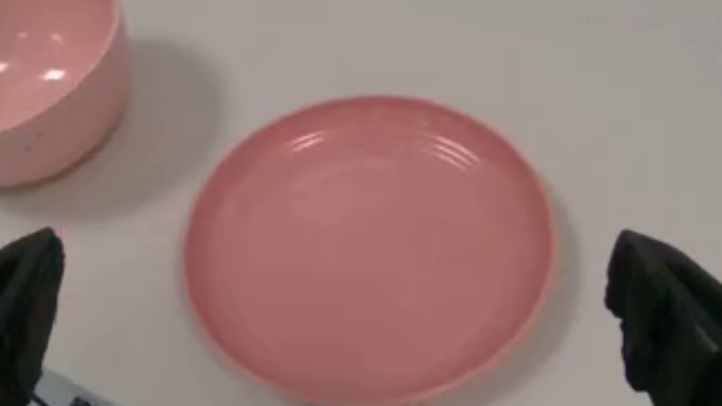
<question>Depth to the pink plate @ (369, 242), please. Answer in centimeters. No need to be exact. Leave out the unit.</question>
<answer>34</answer>
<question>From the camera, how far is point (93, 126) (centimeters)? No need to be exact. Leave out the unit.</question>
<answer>35</answer>
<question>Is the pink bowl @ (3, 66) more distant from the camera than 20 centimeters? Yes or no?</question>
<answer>Yes.</answer>
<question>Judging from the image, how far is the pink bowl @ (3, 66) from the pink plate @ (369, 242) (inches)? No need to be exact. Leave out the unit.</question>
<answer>10</answer>
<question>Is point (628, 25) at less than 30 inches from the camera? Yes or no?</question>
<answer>Yes.</answer>
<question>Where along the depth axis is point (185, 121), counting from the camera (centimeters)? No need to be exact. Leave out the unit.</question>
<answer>40</answer>
